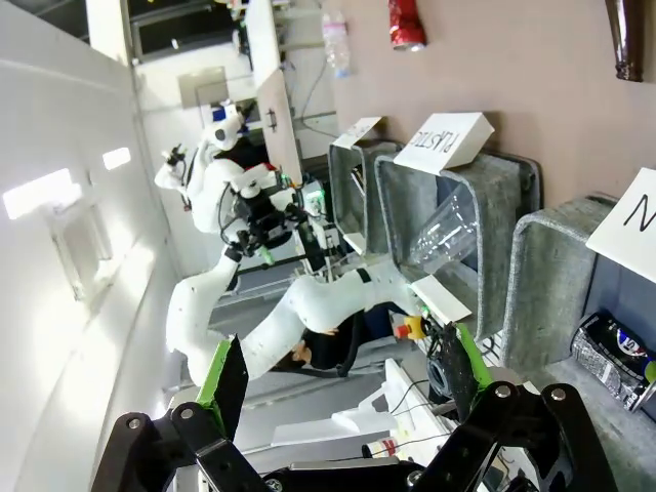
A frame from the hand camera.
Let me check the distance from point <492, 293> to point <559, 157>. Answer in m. 0.177 meters.
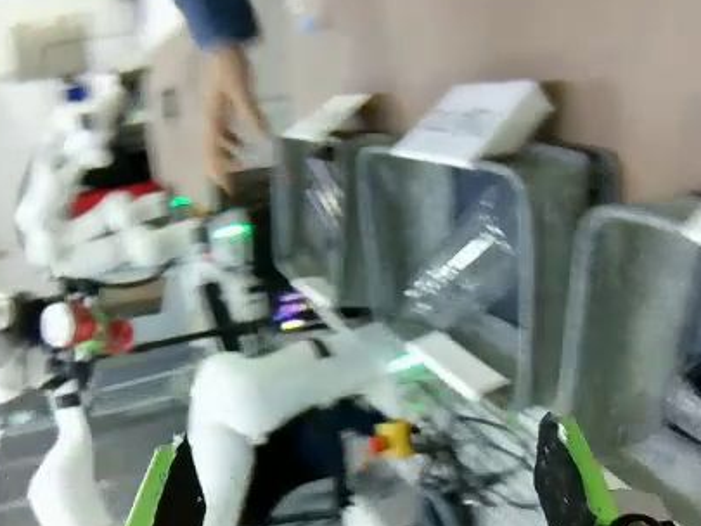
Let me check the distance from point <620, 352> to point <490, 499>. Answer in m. 0.632 meters.
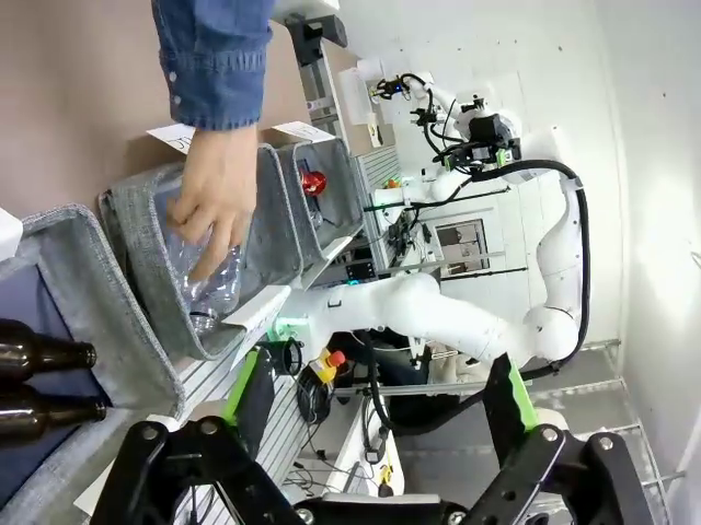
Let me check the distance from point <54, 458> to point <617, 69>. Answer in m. 3.769 meters.
